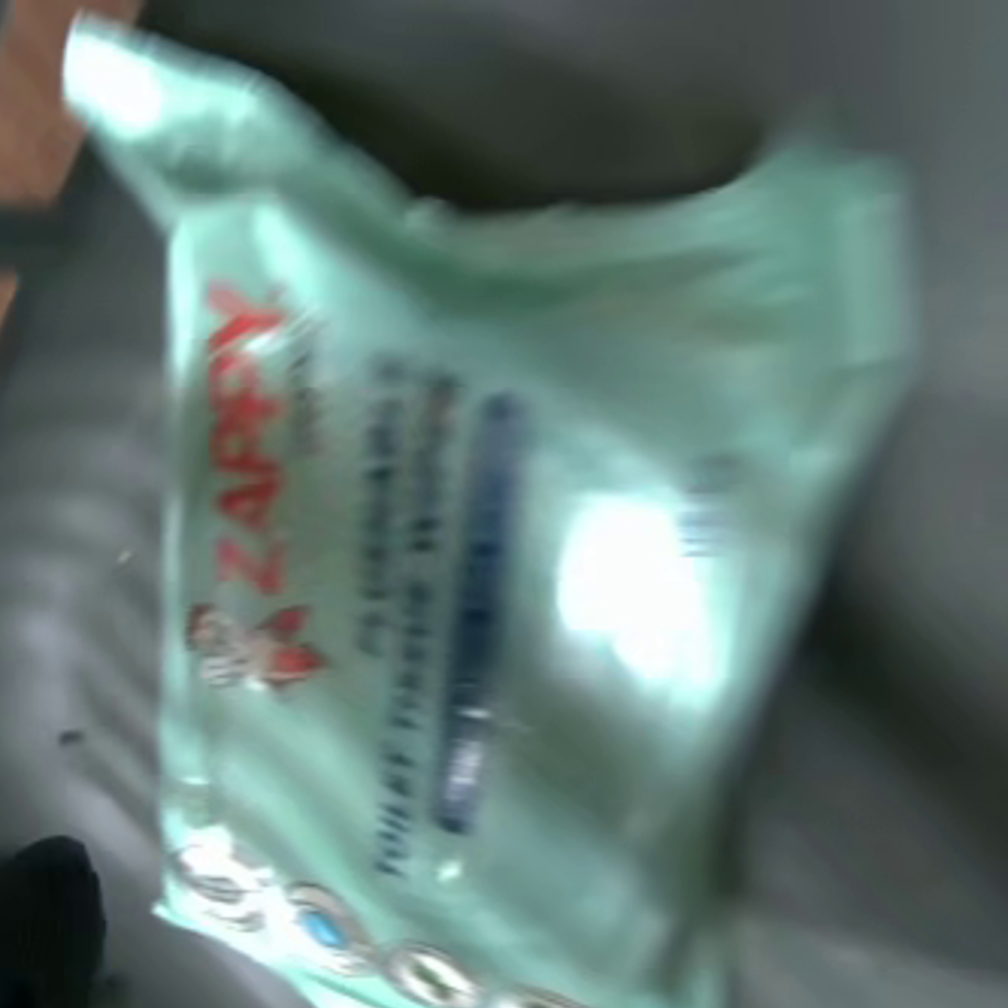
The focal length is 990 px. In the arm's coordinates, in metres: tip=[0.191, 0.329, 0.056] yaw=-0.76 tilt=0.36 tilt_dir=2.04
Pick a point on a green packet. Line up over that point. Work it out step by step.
Green packet: pixel (531, 413)
Where the gripper would land: (618, 842)
Error right in the image ≈ -0.009 m
Error up in the image ≈ 0.045 m
Image right, in the arm's axes = (cos(yaw), sin(yaw)) = (cos(-0.76), sin(-0.76)) = (0.725, -0.689)
Image up, in the arm's axes = (-sin(yaw), cos(yaw)) = (0.689, 0.725)
Move = error right * image right + error up * image up = -0.009 * (0.725, -0.689) + 0.045 * (0.689, 0.725) = (0.024, 0.039) m
New position = tip + move = (0.191, 0.329) + (0.024, 0.039) = (0.215, 0.368) m
Distance to move = sqrt(0.024^2 + 0.039^2) = 0.046 m
Lined up before the move (within 0.02 m)? 0.046 >= 0.02, so no
